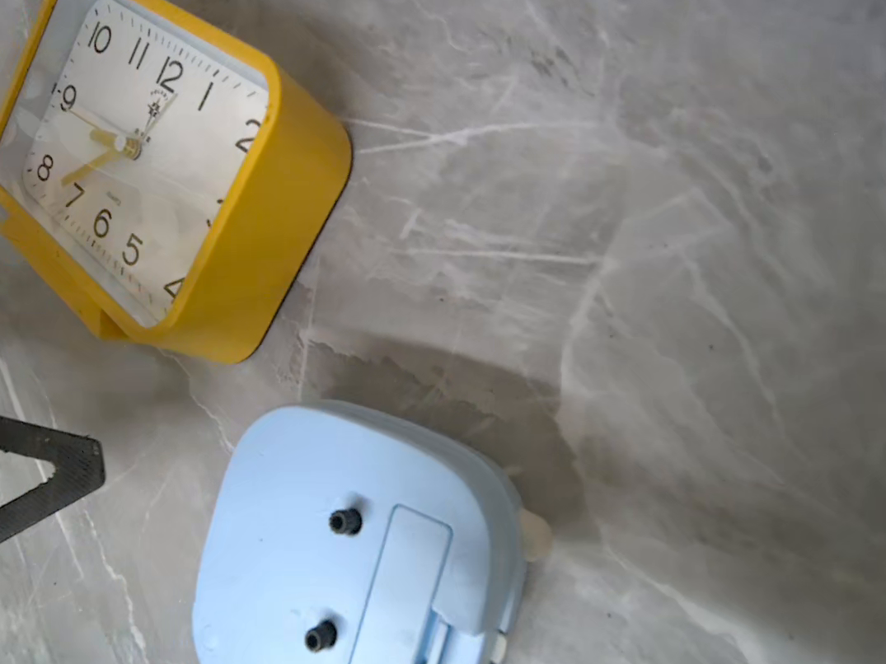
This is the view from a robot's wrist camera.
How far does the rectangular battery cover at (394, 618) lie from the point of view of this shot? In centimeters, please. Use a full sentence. The range from the camera to the rectangular battery cover at (394, 618) is 14 centimeters.
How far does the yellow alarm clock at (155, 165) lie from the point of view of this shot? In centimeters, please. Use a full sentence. The range from the camera to the yellow alarm clock at (155, 165) is 21 centimeters.
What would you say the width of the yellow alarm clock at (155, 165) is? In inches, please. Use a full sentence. The real width of the yellow alarm clock at (155, 165) is roughly 4 inches.
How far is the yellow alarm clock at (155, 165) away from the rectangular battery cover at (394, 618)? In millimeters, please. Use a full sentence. As the crow flies, the yellow alarm clock at (155, 165) to the rectangular battery cover at (394, 618) is 176 millimeters.
